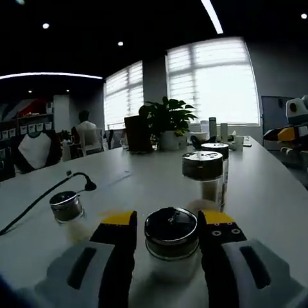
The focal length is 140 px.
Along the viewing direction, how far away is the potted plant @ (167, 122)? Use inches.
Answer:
34.2 in
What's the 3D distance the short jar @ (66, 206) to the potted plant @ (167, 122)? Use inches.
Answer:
32.0 in
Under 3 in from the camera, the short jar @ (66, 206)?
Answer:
No
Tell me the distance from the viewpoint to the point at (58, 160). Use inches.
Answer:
34.6 in
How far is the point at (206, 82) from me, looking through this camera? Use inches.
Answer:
82.8 in
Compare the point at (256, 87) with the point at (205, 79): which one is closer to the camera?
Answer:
The point at (256, 87)
